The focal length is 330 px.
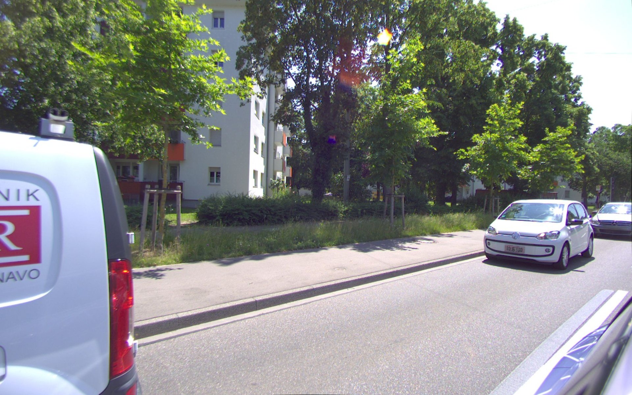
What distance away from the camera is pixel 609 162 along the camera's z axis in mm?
42103

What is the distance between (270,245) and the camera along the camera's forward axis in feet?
25.4

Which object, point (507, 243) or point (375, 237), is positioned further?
point (375, 237)

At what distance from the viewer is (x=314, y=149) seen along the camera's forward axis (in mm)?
14869

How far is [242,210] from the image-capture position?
12102 mm

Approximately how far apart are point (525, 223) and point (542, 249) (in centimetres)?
69

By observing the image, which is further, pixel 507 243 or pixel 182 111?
pixel 507 243

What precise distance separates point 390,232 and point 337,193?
8.43 metres

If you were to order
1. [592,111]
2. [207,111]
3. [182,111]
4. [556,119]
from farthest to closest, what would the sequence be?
[592,111], [556,119], [182,111], [207,111]

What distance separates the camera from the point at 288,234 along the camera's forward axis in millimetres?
8592

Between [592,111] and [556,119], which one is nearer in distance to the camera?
[556,119]

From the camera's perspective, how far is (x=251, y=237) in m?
8.18

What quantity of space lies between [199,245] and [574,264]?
849 cm

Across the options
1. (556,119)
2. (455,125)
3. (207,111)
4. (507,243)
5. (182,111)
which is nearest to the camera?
(207,111)

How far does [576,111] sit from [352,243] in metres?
33.3

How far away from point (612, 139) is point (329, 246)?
189 feet

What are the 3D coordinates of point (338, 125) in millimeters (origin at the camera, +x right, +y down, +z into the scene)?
(1193, -2919, 14506)

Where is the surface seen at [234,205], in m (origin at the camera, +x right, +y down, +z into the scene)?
(-2.75, 0.41, 11.71)

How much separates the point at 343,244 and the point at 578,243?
17.8ft

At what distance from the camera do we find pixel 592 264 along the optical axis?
7499mm

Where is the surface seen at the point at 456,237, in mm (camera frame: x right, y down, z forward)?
(4796, 1383, 10817)

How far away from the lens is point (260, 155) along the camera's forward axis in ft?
90.5

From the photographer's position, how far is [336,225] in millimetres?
9726
